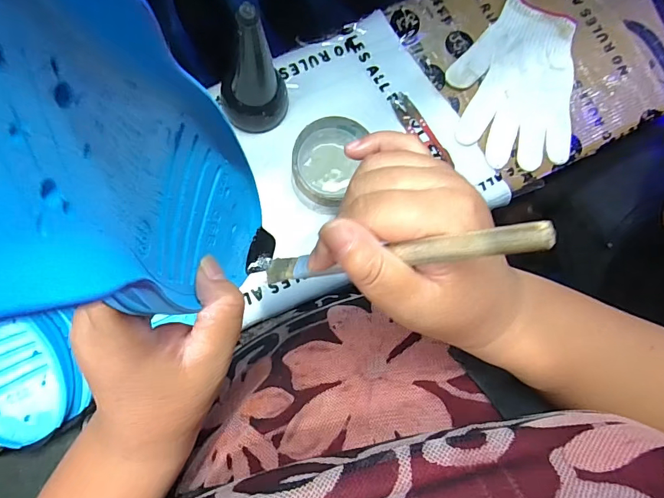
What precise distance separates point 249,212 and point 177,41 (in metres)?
0.363

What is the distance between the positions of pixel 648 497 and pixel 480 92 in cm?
42.3

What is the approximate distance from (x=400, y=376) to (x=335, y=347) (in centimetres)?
4.8

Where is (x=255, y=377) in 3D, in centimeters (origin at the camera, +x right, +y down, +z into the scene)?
(-5.3, 8.9, 28.6)

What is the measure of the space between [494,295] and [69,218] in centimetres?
17.7

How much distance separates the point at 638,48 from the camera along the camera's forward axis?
523mm

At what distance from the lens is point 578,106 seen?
50.5cm

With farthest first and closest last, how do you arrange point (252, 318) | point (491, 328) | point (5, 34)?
point (252, 318) > point (491, 328) > point (5, 34)

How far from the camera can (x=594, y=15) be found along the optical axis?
52.1 cm

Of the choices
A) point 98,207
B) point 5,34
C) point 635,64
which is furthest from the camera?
point 635,64

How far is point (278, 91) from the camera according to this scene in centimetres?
42.9

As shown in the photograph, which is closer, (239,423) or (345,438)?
(345,438)

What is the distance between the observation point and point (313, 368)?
0.271m

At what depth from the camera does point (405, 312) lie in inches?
7.54

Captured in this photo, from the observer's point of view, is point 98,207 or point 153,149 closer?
point 98,207

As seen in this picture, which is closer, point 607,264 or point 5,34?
point 5,34

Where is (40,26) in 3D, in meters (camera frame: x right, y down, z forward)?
(-0.061, -0.047, 0.087)

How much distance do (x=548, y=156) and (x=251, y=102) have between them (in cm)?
33.4

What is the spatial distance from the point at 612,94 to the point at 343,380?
0.484 m

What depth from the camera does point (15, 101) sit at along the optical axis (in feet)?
0.280

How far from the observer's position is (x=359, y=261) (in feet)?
0.591

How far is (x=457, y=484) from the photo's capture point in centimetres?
16.8

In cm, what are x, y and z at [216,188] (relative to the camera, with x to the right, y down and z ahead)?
(-6.0, -3.1, 21.8)
